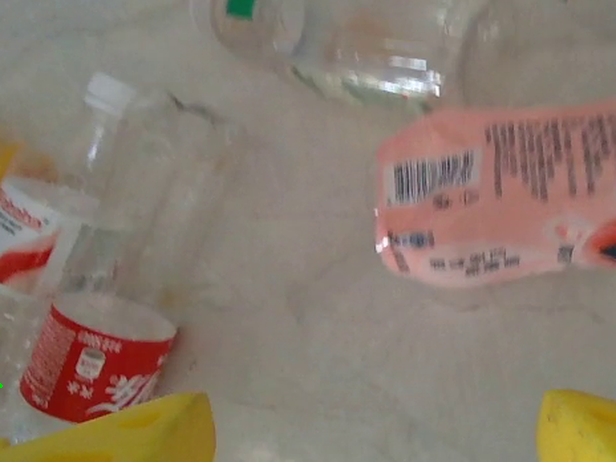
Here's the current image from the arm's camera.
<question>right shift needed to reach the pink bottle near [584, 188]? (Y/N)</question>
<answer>Y.</answer>
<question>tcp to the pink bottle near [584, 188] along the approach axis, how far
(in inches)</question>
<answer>3.5</answer>
